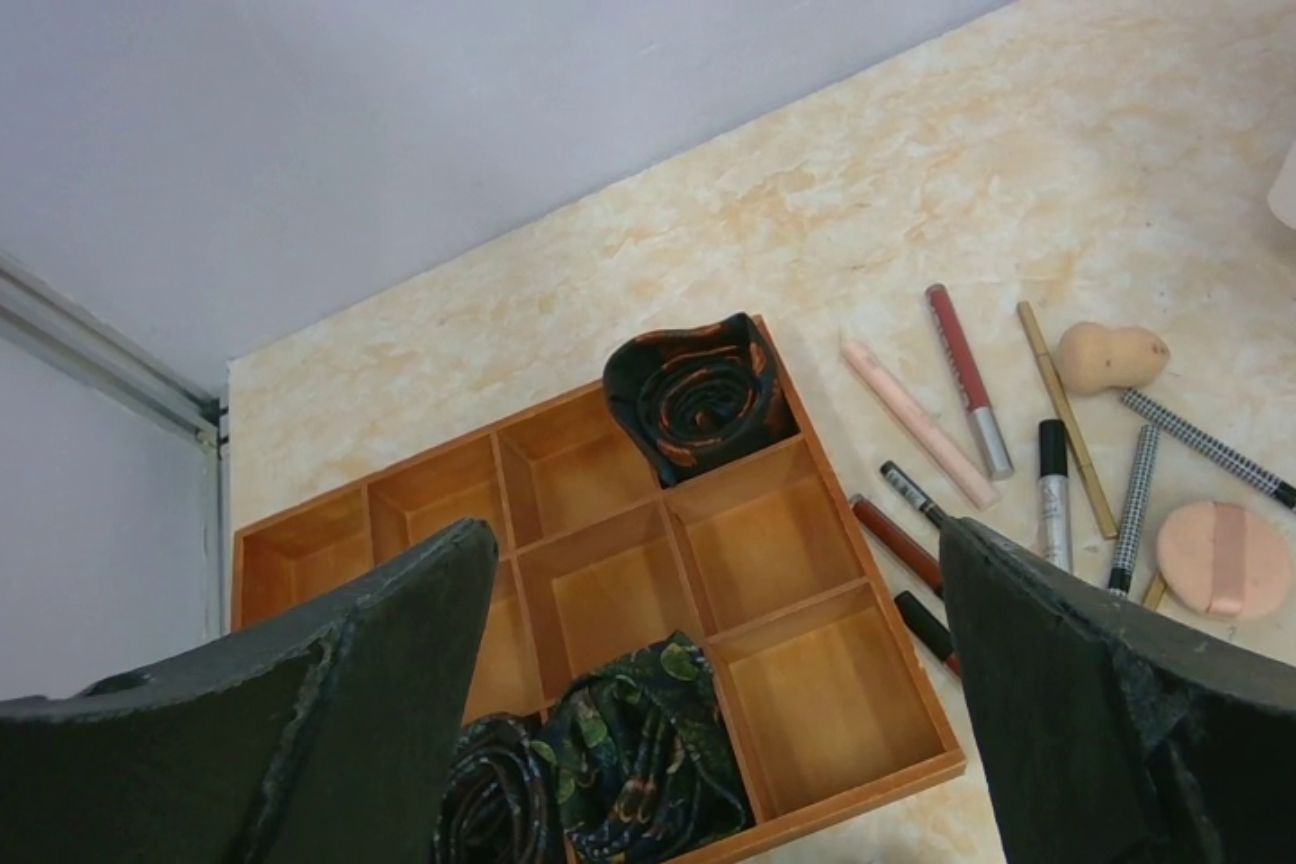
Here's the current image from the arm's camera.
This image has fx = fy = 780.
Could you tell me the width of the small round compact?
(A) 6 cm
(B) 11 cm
(A)
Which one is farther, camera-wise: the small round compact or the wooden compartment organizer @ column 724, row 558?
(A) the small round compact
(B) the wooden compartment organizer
(B)
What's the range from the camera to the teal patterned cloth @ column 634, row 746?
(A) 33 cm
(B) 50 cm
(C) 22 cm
(A)
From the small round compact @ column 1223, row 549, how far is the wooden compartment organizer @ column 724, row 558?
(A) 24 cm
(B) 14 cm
(A)
